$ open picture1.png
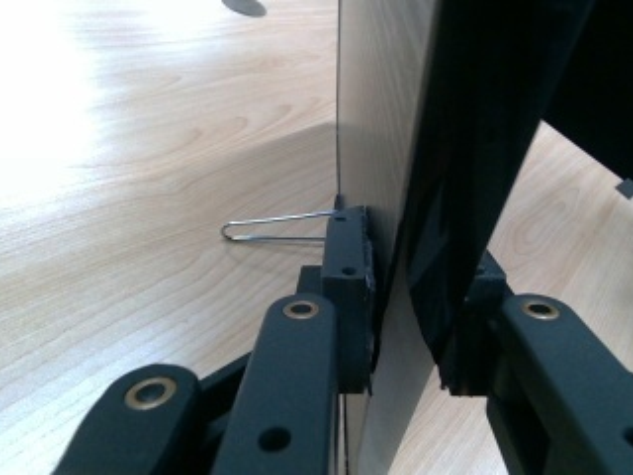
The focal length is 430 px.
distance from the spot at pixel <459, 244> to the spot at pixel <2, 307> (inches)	8.6
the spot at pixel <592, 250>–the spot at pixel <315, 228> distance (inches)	10.5
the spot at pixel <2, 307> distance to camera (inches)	8.1
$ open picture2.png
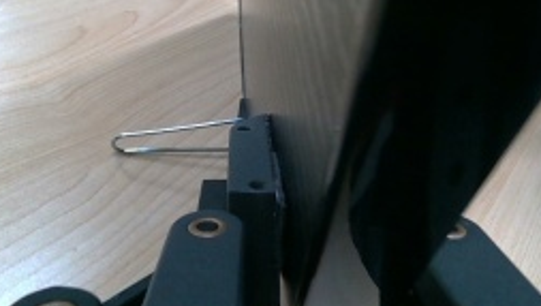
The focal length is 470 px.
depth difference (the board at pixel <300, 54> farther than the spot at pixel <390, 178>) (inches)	0.9
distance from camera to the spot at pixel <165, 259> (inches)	2.7
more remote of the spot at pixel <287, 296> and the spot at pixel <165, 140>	spot at pixel <165, 140>
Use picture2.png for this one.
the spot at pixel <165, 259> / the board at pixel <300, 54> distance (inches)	1.5
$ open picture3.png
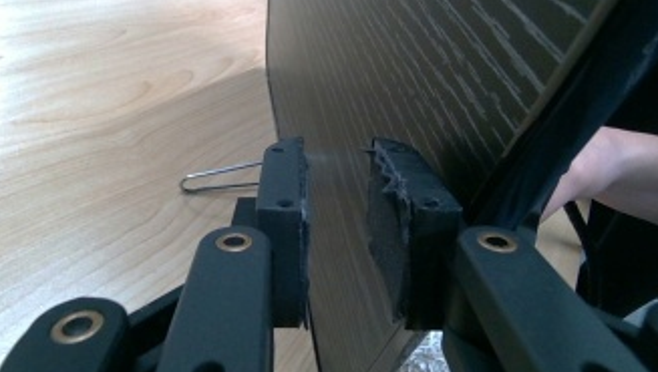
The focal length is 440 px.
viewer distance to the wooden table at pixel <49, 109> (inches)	10.2
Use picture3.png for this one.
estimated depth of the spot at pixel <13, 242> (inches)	7.9
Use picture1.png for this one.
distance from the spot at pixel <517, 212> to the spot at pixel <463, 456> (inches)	9.2
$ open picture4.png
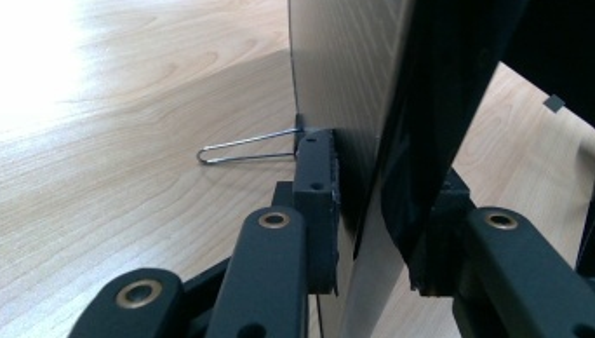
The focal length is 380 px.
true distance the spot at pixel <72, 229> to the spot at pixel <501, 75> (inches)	19.9
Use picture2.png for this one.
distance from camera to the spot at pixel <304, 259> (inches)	2.8
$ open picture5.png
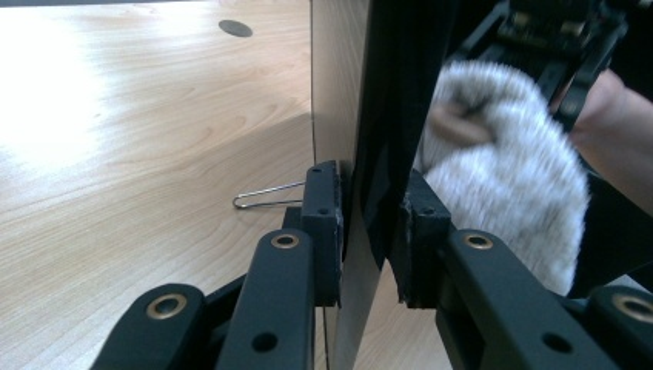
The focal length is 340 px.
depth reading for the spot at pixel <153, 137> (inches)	11.7
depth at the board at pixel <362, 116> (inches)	2.8
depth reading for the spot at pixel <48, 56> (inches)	12.6
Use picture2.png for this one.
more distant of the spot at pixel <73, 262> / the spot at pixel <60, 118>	spot at pixel <60, 118>
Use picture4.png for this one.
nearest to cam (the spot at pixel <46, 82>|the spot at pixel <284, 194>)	spot at pixel <284, 194>
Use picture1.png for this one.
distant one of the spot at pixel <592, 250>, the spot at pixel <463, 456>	spot at pixel <592, 250>
